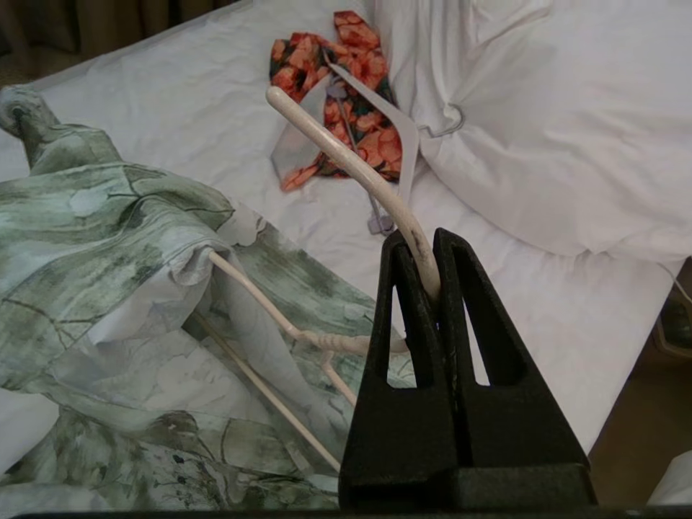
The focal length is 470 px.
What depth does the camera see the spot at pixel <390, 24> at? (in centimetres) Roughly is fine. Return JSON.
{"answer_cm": 101}
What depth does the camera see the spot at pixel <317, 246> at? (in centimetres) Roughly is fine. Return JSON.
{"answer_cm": 85}
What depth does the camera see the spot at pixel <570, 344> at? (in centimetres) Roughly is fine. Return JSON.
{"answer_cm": 87}
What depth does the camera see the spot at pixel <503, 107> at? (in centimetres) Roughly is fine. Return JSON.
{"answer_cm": 83}
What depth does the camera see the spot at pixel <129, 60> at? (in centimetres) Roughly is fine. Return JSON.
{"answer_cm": 93}
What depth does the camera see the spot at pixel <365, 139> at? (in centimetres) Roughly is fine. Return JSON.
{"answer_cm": 95}
